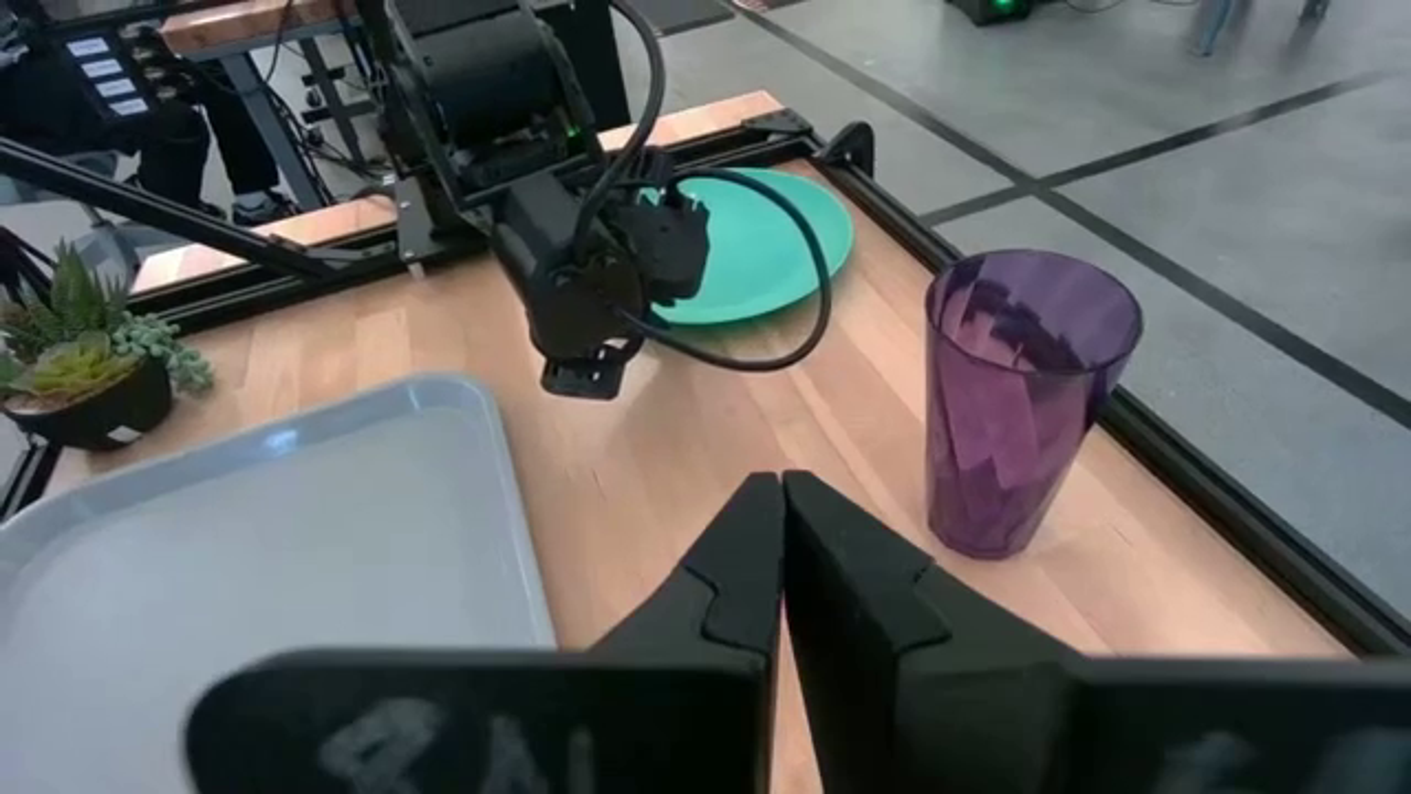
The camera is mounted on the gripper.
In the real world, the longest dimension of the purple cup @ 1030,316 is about 15.7 centimeters.
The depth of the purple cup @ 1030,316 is 36.6 centimeters.
